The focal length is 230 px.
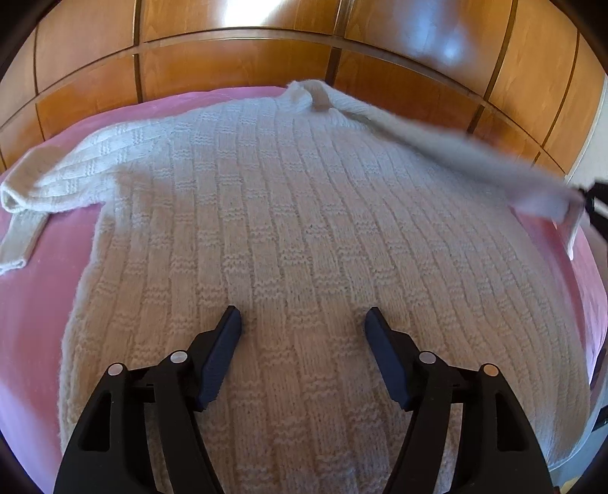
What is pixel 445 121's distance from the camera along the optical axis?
431mm

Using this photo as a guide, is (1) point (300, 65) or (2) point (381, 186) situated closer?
(2) point (381, 186)

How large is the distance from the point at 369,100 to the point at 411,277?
0.43 m

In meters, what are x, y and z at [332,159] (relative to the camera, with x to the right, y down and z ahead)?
(0.026, -0.082, 0.196)

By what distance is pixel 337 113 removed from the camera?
0.814 feet

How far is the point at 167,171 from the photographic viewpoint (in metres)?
0.16

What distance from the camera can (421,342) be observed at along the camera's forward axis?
4.59 inches

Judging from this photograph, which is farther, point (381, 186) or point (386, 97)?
point (386, 97)

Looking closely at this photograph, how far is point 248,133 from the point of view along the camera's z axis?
0.20m

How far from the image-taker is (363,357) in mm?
110

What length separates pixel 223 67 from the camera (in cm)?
32.5

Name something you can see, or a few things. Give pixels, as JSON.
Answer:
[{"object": "cream knitted sweater", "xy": [304, 227]}, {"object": "pink bedspread", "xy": [30, 323]}]

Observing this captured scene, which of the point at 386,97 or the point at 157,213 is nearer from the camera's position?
the point at 157,213

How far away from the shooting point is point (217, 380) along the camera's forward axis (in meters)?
0.07

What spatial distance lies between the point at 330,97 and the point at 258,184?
18.9cm

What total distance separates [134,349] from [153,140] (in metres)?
0.18

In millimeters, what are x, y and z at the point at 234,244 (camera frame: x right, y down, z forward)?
(-42, -5, 138)

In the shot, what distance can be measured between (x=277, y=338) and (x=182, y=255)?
0.07m
